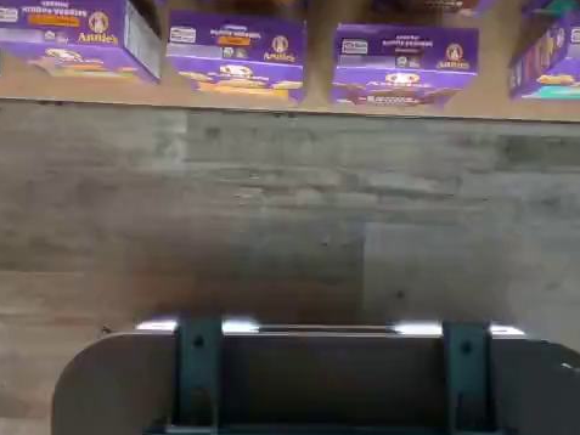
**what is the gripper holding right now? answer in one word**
nothing

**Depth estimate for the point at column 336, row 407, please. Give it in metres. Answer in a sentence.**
Along the camera's viewing axis, the point at column 336, row 407 is 0.672 metres out.

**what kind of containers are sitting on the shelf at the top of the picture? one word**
boxes

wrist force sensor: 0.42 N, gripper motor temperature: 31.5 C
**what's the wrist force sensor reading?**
0.42 N

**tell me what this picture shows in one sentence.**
a view looking down at a grey wood-look floor, with a row of purple annie's boxes on a shelf along the top and the dark gripper at the bottom.

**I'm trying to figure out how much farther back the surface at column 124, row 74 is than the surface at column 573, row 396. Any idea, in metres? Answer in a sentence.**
Taking the surface at column 573, row 396 as the reference, the surface at column 124, row 74 is farther away by 0.214 metres.

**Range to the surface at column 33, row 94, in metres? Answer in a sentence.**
The range from the camera to the surface at column 33, row 94 is 0.943 metres.

